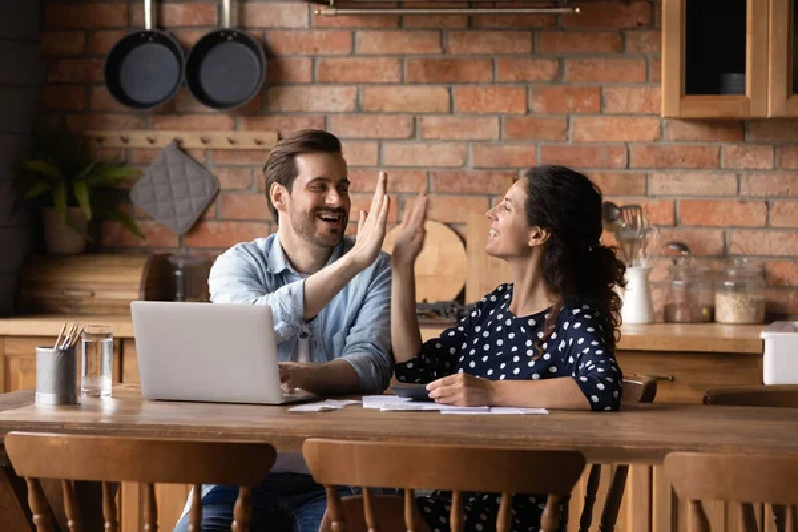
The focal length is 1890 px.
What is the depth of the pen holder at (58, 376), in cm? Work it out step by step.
Opposite edges: (55, 348), (55, 405)
Physical size ≈ 11.8 cm
Apparent size = 405 − 348 = 57 px
Distance = focal length × physical size ÷ apparent size = 1890 × 11.8 ÷ 57 = 391.3 cm
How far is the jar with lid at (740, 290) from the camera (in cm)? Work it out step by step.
Opposite edges: (739, 257), (739, 324)
Physical size ≈ 22.3 cm
Apparent size = 324 − 257 = 67 px
Distance = focal length × physical size ÷ apparent size = 1890 × 22.3 ÷ 67 = 629.1 cm
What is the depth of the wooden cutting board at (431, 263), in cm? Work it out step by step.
Opposite edges: (382, 250), (466, 250)
Physical size ≈ 28.9 cm
Apparent size = 466 − 382 = 84 px
Distance = focal length × physical size ÷ apparent size = 1890 × 28.9 ÷ 84 = 650.2 cm
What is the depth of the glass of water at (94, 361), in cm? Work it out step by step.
Opposite edges: (97, 324), (96, 398)
Physical size ≈ 15.7 cm
Apparent size = √((97 − 96)² + (398 − 324)²) = 74 px
Distance = focal length × physical size ÷ apparent size = 1890 × 15.7 ÷ 74 = 401.0 cm
